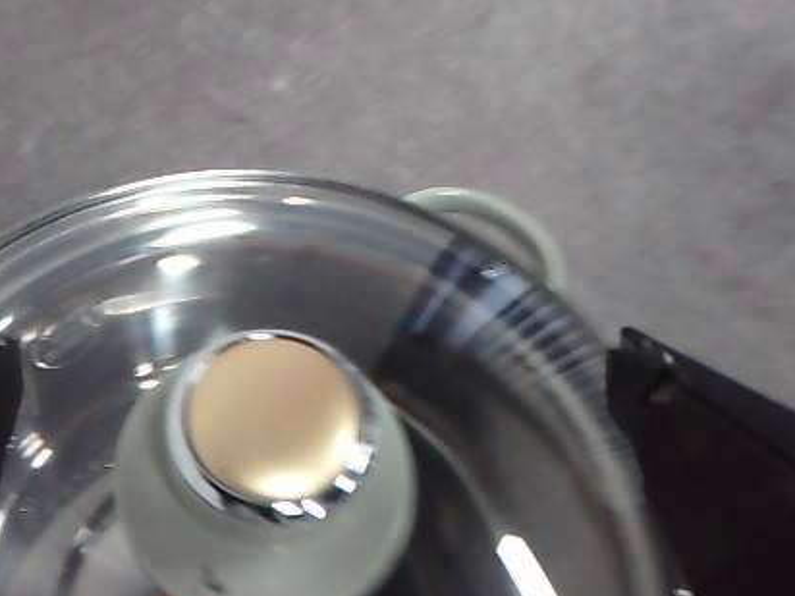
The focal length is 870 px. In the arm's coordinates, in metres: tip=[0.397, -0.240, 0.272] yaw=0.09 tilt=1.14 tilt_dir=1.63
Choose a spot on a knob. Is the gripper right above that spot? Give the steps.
Knob: at (276, 461)
Spot straight below the gripper: (292, 572)
Gap right in the picture: about -0.005 m
Gap up in the picture: about 0.016 m
Picture right, in the arm's axes = (cos(yaw), sin(yaw)) = (cos(0.09), sin(0.09)) = (0.996, 0.090)
Picture up, in the arm's axes = (-sin(yaw), cos(yaw)) = (-0.090, 0.996)
Move = gap right * picture right + gap up * picture up = -0.005 * (0.996, 0.090) + 0.016 * (-0.090, 0.996) = (-0.006, 0.015) m
Target = tip + move = (0.397, -0.240) + (-0.006, 0.015) = (0.391, -0.225) m
Length of the move = sqrt((-0.006)^2 + 0.015^2) = 0.016 m
Lined up (within 0.02 m)? 0.016 < 0.02, so yes
